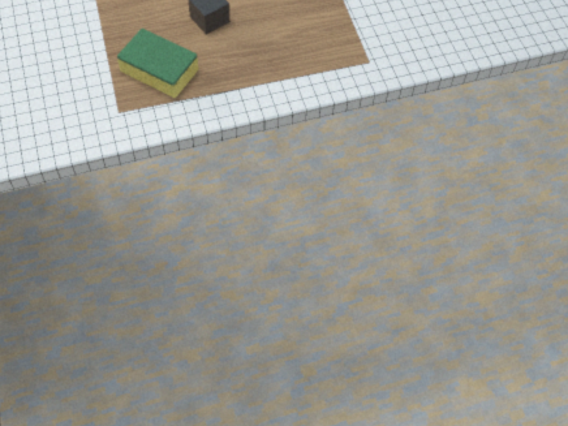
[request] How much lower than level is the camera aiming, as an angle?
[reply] around 61 deg
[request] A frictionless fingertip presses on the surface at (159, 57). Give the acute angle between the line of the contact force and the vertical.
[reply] around 0 deg
